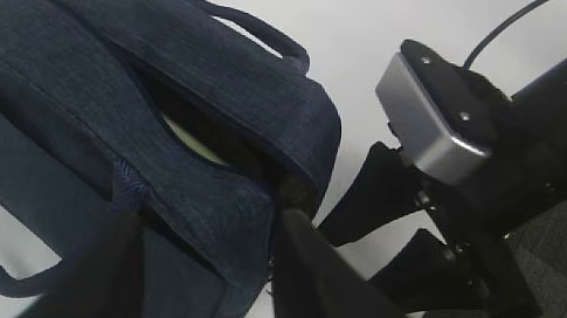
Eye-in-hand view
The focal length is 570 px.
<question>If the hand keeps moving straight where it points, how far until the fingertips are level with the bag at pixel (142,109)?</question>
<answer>7 in from the fingertips.</answer>
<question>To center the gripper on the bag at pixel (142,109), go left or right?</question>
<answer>Easy: left.</answer>
